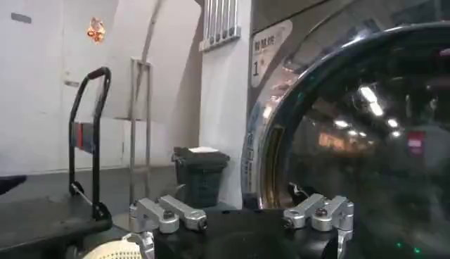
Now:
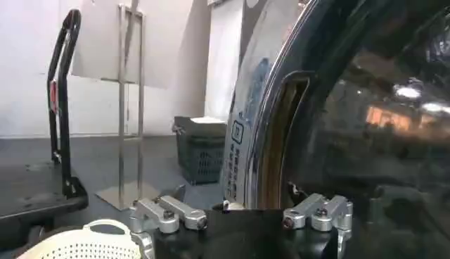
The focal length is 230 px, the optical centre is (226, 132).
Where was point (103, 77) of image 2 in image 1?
[117, 116]
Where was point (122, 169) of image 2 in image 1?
[132, 196]
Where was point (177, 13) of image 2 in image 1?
[177, 62]
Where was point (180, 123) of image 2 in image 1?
[180, 153]
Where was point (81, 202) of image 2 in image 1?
[107, 223]
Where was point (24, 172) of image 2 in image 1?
[48, 203]
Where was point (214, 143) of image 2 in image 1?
[211, 170]
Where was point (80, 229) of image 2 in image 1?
[119, 240]
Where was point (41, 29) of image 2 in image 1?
[45, 74]
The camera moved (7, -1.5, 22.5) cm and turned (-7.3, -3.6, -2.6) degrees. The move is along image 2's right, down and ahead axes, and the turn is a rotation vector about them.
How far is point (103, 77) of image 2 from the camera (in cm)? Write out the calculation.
Match in image 1: (117, 116)
Lens distortion: small
With the camera's turn undone = (117, 116) rotated by (7.3, 3.6, 2.6) degrees = (134, 82)
Shift in x = 134 - 103 = 31 px
Pixels from centre = 134 - 226 = -92 px
Depth = (focal length · move right - pixels from centre · move ahead) / shift = (230 · 7 - (-92) · 22.5) / 31 = (1610 - (-2070)) / 31 = 3680 / 31 = 118.7 cm
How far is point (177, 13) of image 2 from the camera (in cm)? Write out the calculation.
Match in image 1: (177, 62)
Lens distortion: small
With the camera's turn undone = (177, 62) rotated by (7.3, 3.6, 2.6) degrees = (194, 28)
Shift in x = 194 - 177 = 17 px
Pixels from centre = 194 - 226 = -32 px
Depth = (focal length · move right - pixels from centre · move ahead) / shift = (230 · 7 - (-32) · 22.5) / 17 = (1610 - (-720)) / 17 = 2330 / 17 = 137.1 cm
